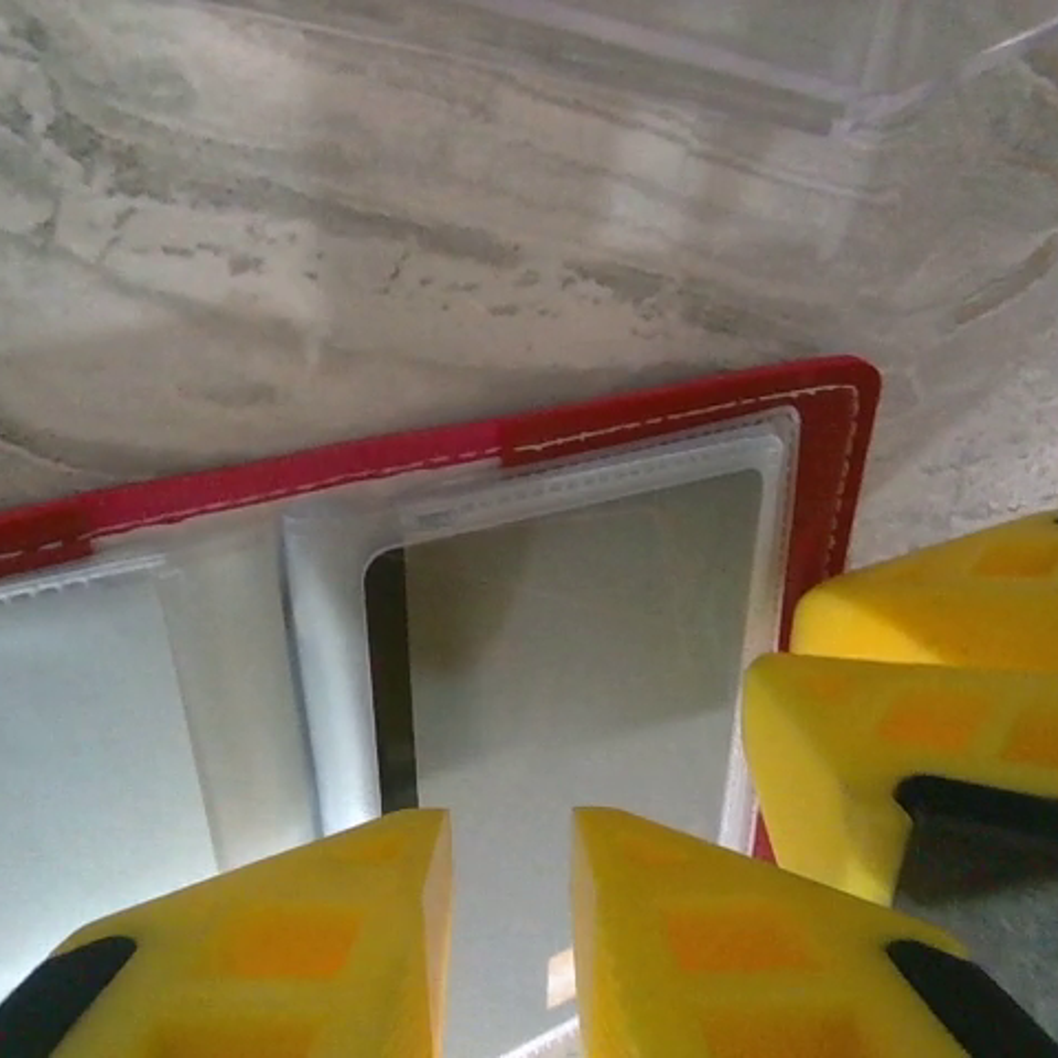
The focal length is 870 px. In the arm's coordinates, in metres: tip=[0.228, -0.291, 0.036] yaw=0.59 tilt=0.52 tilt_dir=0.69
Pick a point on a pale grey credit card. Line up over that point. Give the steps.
Pale grey credit card: pixel (574, 662)
Spot straight below the gripper: (448, 777)
Error right in the image ≈ 0.018 m
Error up in the image ≈ 0.011 m
Image right, in the arm's axes = (cos(yaw), sin(yaw)) = (cos(0.59), sin(0.59)) = (0.831, 0.556)
Image up, in the arm's axes = (-sin(yaw), cos(yaw)) = (-0.556, 0.831)
Move = error right · image right + error up · image up = 0.018 · (0.831, 0.556) + 0.011 · (-0.556, 0.831) = (0.009, 0.019) m
New position = tip + move = (0.228, -0.291) + (0.009, 0.019) = (0.237, -0.272) m
Distance to move = √(0.009² + 0.019²) = 0.021 m
Lined up before the move (within 0.02 m)? 0.021 ≥ 0.02, so no
